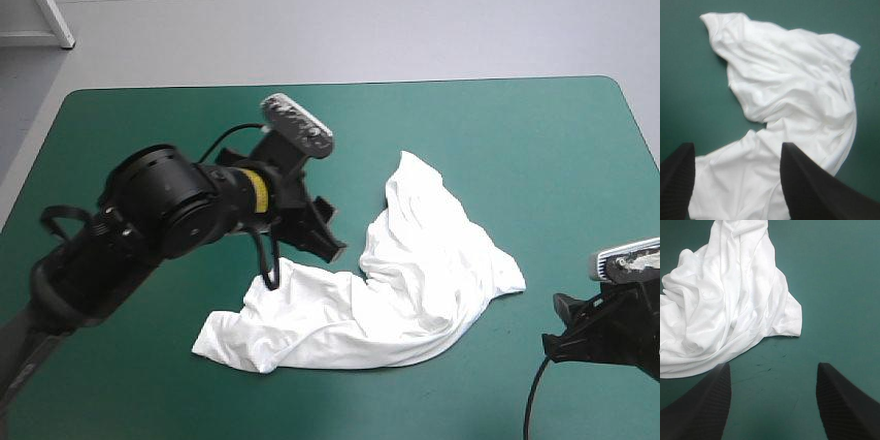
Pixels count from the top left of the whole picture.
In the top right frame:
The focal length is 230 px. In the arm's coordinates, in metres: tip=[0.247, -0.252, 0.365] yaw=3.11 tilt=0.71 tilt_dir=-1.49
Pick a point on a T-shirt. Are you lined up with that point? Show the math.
T-shirt: at (793, 105)
Where the gripper would land if it went straight down: (754, 172)
Gap right in the picture ≈ 0.077 m
Gap up in the picture ≈ 0.114 m
Picture right, in the arm's axes = (cos(yaw), sin(yaw)) = (cos(3.11), sin(3.11)) = (-1.000, 0.032)
Picture up, in the arm's axes = (-sin(yaw), cos(yaw)) = (-0.032, -1.000)
Move = gap right × picture right + gap up × picture up = 0.077 × (-1.000, 0.032) + 0.114 × (-0.032, -1.000) = (-0.081, -0.112) m
Target = tip + move = (0.247, -0.252) + (-0.081, -0.112) = (0.166, -0.364) m
Length of the move = √((-0.081)² + (-0.112)²) = 0.138 m
Lined up (within 0.02 m)? 0.138 ≥ 0.02, so no
